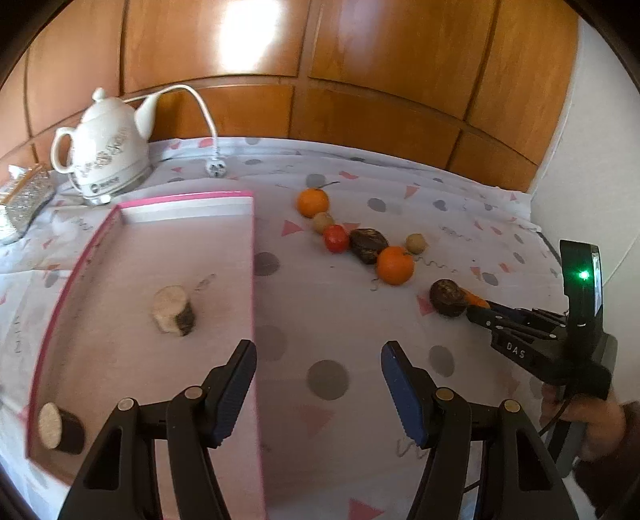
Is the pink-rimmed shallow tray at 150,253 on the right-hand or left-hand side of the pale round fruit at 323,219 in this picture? Left
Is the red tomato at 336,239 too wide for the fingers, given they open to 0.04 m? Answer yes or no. No
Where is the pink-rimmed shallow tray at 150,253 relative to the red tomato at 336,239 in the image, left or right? Left
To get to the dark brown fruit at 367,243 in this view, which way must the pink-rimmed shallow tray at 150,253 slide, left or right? Right
